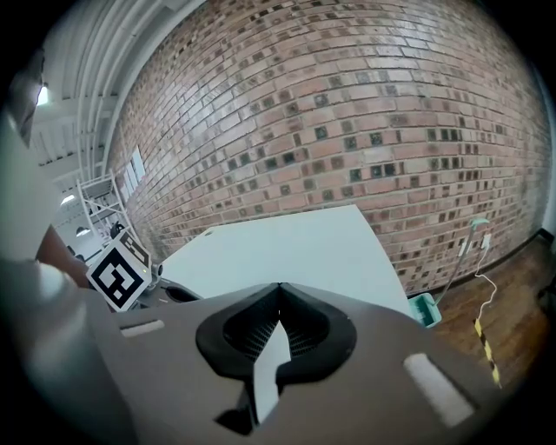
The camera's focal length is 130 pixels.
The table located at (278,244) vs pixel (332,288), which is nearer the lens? pixel (332,288)
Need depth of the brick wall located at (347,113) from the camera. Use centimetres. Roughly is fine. 35
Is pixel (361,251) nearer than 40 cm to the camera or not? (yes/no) yes
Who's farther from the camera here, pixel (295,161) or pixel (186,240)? pixel (186,240)
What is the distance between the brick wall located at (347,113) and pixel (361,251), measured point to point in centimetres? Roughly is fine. 46
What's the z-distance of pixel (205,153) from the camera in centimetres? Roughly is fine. 58
